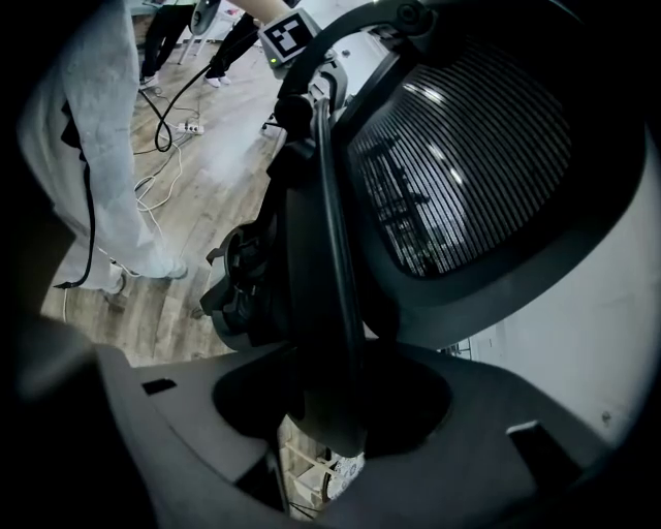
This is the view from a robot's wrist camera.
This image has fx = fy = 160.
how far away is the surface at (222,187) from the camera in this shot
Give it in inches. 36.9 inches.
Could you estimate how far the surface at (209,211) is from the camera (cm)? 83.1 centimetres.
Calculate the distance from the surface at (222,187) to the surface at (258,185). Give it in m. 0.331 metres.
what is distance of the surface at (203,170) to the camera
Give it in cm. 83.5 centimetres.
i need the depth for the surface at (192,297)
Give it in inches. 25.6 inches.
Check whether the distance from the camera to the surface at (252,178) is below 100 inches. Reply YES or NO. YES.
